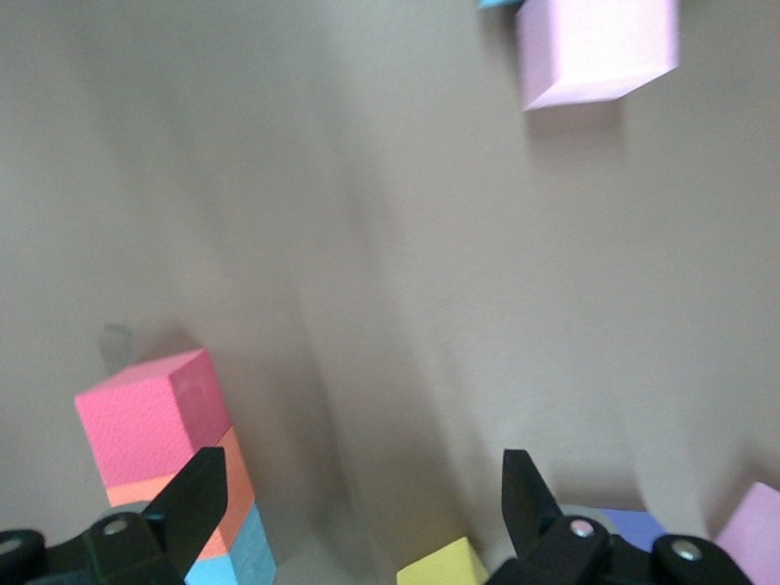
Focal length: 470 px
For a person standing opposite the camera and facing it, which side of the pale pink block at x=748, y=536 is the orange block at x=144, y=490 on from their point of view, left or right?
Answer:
right
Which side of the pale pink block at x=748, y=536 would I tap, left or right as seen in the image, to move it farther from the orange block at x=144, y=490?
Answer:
left
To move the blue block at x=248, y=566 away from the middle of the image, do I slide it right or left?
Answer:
left
